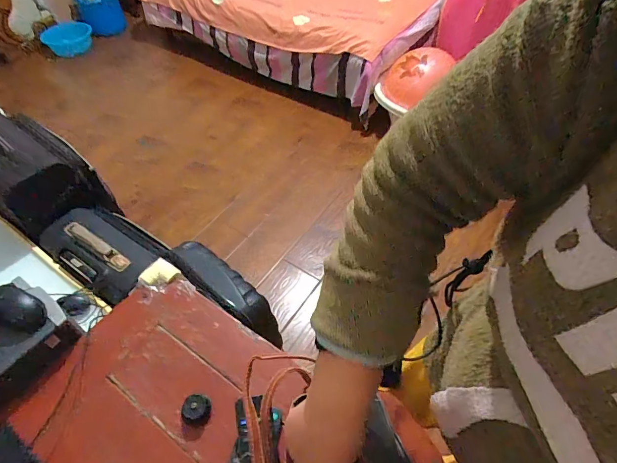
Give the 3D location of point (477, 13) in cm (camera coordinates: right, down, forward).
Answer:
(82.6, -107.1, 189.7)

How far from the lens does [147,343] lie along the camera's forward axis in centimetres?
63.5

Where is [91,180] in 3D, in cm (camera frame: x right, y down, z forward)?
(-73.3, -17.1, 124.1)

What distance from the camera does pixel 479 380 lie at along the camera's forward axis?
1.346 ft

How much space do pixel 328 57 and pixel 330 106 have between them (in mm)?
263

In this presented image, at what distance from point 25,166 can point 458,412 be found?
4.345 ft

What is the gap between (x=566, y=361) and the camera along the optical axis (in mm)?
266

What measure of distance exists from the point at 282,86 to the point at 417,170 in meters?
2.391

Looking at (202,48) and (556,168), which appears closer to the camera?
(556,168)

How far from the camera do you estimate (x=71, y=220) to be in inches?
44.64

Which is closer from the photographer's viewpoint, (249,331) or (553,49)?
(553,49)

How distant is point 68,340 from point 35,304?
0.261 ft

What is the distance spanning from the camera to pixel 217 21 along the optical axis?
2.380 metres

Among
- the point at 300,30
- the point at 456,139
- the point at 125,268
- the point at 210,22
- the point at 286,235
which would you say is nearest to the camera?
the point at 456,139

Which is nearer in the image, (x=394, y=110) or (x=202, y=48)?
(x=394, y=110)

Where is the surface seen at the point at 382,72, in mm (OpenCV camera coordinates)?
(407, -881, 2110)

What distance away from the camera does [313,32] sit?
212.1cm

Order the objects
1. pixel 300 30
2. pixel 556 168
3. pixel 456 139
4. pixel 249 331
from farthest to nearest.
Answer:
1. pixel 300 30
2. pixel 249 331
3. pixel 456 139
4. pixel 556 168

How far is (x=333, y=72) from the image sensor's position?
2127mm

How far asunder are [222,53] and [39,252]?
6.057ft

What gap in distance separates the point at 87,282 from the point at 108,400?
0.586 meters

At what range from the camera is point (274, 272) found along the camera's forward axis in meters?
1.632

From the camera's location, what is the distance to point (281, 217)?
1819 mm
